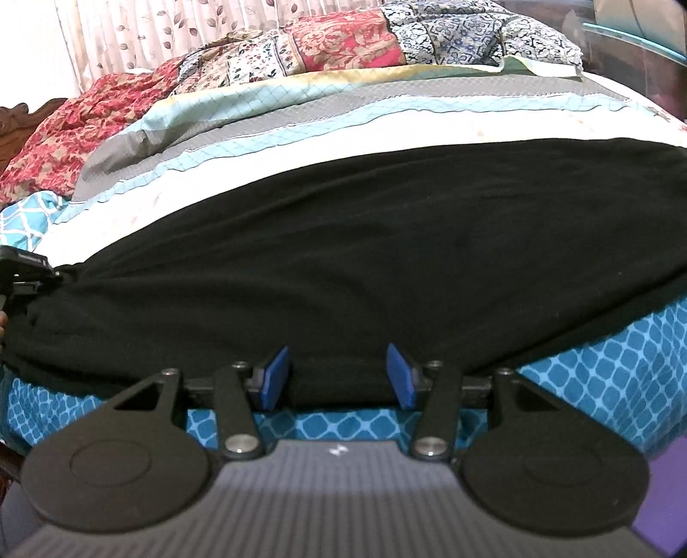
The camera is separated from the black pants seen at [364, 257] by 19.5 cm.
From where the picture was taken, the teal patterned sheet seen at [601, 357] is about 11.6 cm away.
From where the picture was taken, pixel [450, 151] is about 24.2 cm away.
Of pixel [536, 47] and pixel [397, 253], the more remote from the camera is pixel [536, 47].
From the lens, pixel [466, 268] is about 17.1 cm away.
